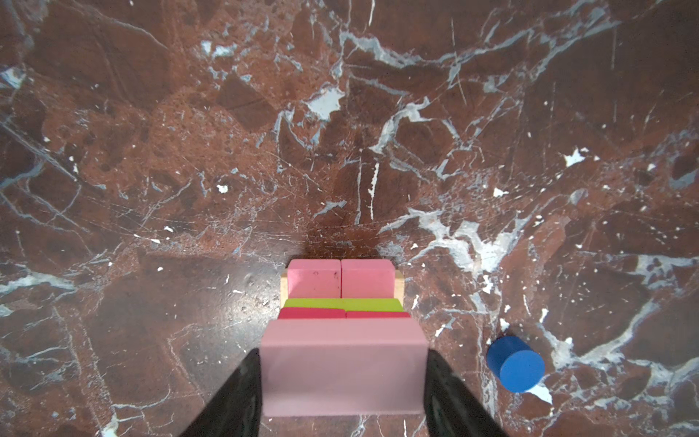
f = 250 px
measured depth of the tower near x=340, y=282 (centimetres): 13.3
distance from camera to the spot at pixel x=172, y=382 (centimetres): 17.2
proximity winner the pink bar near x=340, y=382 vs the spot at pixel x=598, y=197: pink bar near x=340, y=382
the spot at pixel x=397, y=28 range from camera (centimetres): 13.8
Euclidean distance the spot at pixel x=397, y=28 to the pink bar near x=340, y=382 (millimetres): 167
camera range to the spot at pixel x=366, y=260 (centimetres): 14.2
